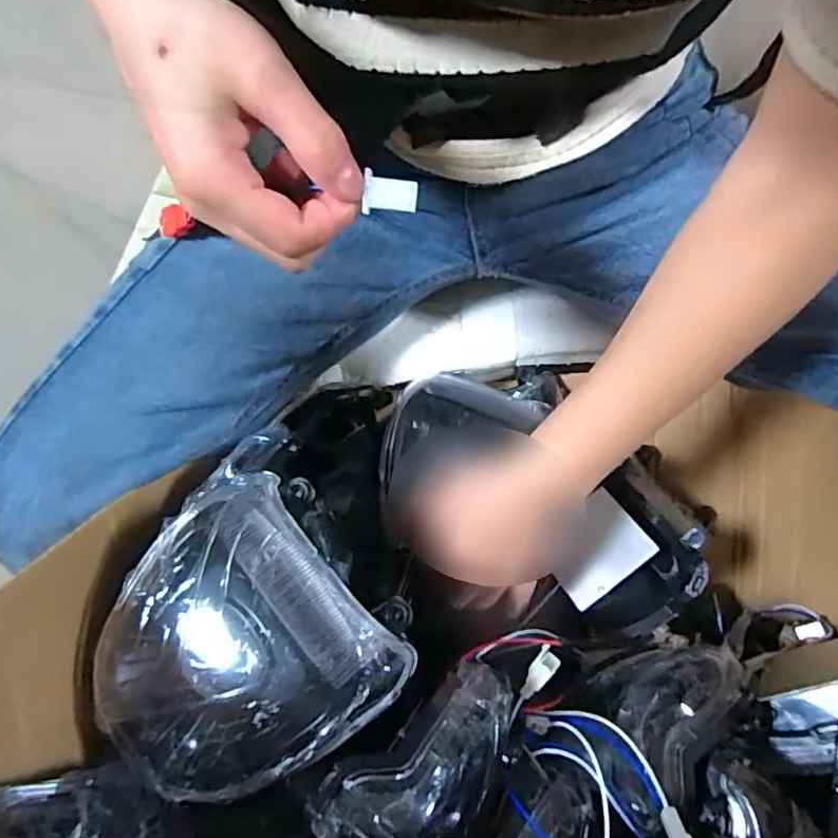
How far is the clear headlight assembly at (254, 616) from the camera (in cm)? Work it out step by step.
Edge pixels: (112, 746), (334, 570)
True size: about 13.7 cm
Apparent size = sqrt((334 - 112)^2 + (746 - 570)^2) = 283 px
Focal length: about 600 px
Distance from the camera = focal length * true size / apparent size = 600 * 13.7 / 283 = 29.0 cm
